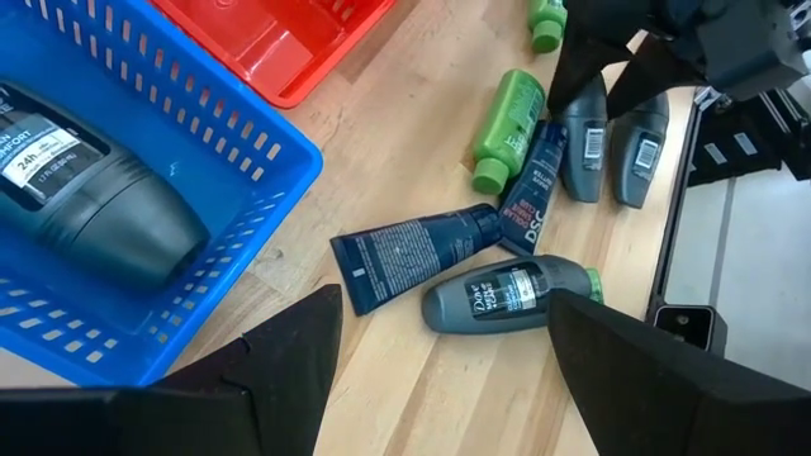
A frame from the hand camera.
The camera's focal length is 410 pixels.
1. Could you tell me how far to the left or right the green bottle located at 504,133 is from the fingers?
Right: 5.6 cm
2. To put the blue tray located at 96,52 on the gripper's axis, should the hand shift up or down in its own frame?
Up
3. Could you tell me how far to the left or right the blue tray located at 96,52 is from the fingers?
Left: 14.6 cm
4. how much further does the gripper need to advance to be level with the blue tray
About 9.5 cm
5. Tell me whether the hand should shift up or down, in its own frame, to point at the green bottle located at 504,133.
Up
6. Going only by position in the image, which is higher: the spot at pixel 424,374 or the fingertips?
The fingertips
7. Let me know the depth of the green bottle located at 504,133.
About 28.4 cm
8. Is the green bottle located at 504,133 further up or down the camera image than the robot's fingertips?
Up
